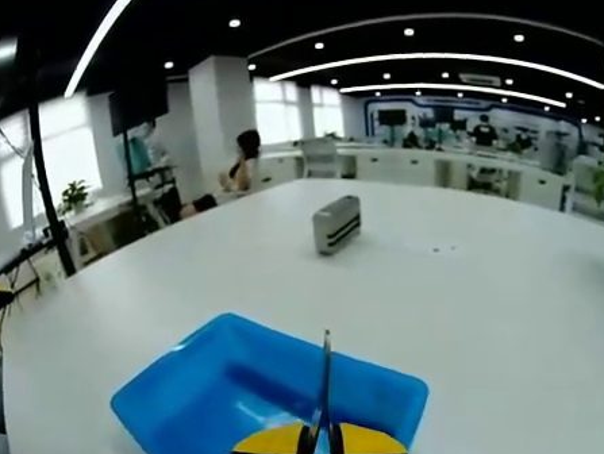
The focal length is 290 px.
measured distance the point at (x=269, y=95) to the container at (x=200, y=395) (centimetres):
587
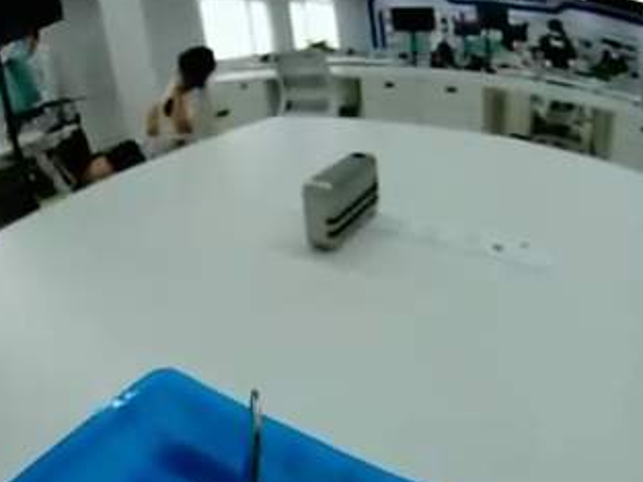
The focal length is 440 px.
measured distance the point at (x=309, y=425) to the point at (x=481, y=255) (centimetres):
26
